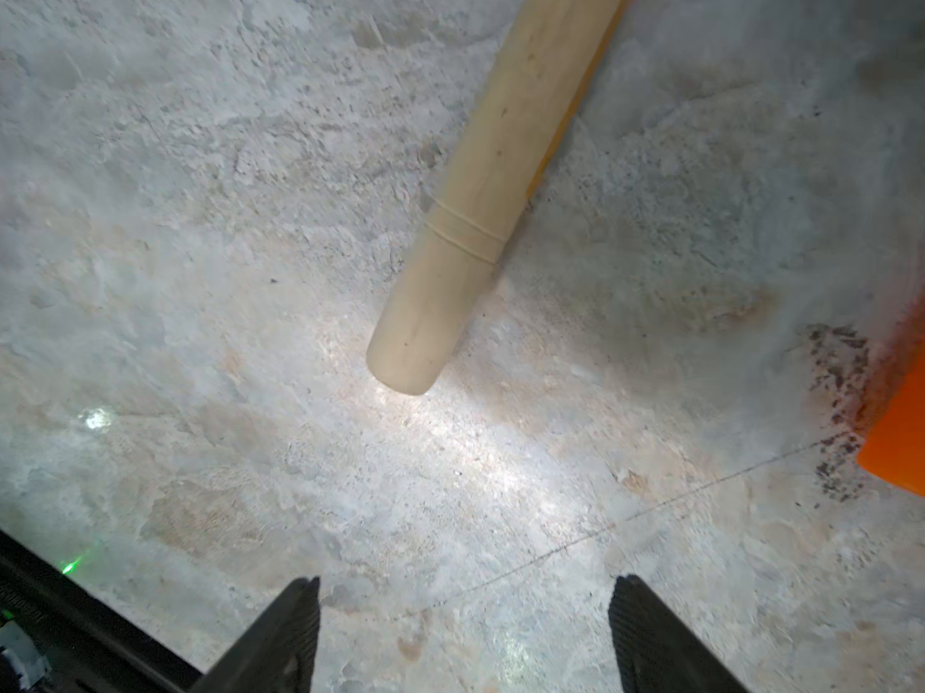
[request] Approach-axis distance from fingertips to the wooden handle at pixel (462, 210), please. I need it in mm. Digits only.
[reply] 46
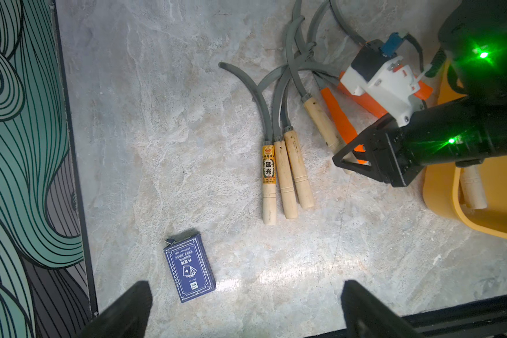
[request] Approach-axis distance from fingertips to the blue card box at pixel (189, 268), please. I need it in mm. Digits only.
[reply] 164
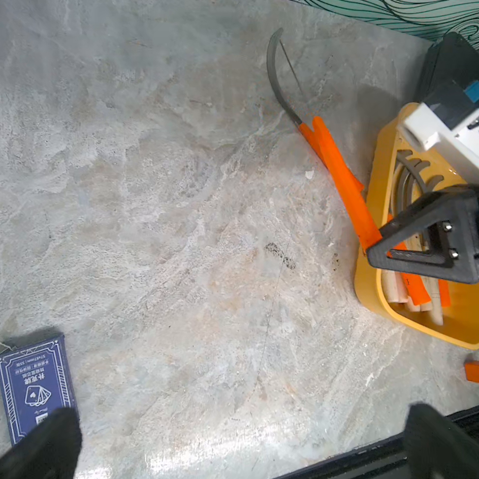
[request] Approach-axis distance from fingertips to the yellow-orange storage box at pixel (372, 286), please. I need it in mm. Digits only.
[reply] 330
